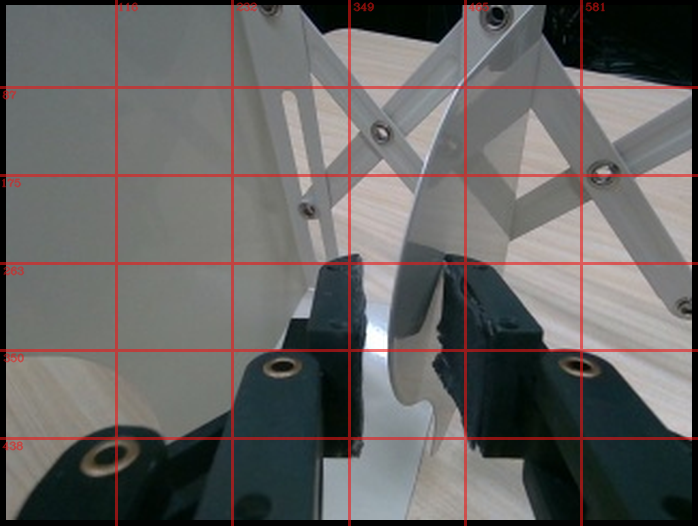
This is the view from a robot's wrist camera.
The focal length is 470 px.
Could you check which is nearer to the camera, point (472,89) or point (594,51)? point (472,89)
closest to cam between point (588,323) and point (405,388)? point (405,388)
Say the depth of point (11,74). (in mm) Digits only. 126
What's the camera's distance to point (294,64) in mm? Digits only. 179
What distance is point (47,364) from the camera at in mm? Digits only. 252
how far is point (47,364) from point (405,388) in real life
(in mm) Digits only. 224
